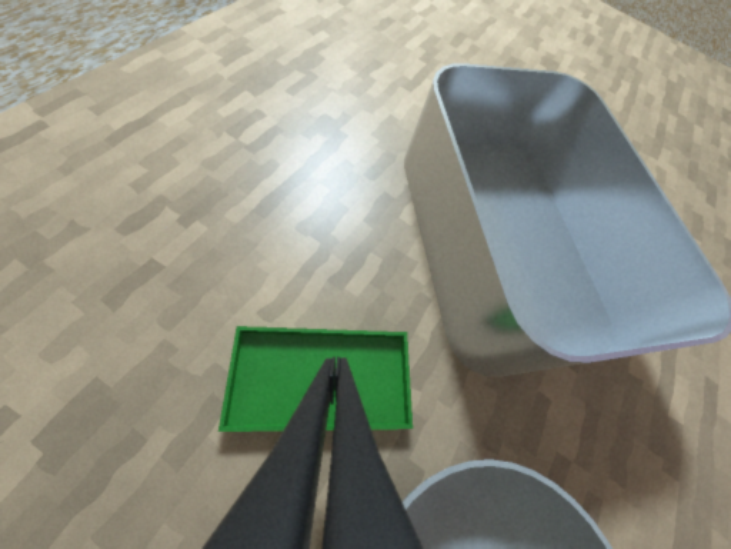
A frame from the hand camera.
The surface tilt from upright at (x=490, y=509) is 58°.
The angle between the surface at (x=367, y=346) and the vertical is 90°.
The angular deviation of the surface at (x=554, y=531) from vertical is 39°.
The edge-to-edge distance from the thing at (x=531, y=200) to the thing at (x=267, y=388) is 0.035 metres.
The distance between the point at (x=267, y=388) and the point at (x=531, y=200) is 0.300 metres.
